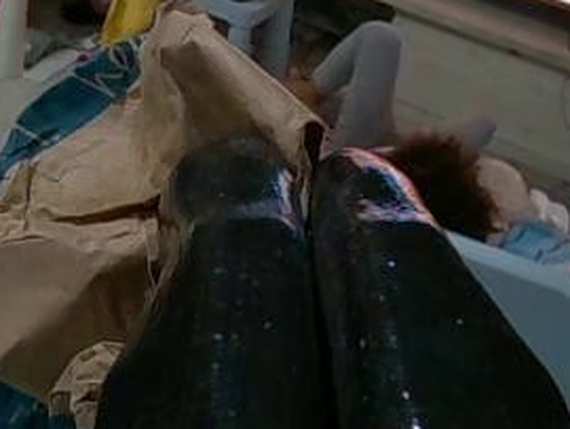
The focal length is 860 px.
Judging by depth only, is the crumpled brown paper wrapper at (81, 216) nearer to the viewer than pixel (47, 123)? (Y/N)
Y
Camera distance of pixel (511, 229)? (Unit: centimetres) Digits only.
123.1
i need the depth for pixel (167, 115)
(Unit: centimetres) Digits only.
11.6
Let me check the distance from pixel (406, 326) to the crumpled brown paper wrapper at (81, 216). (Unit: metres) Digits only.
0.064
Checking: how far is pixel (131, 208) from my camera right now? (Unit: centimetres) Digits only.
11.7
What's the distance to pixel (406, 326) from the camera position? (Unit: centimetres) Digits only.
6.6
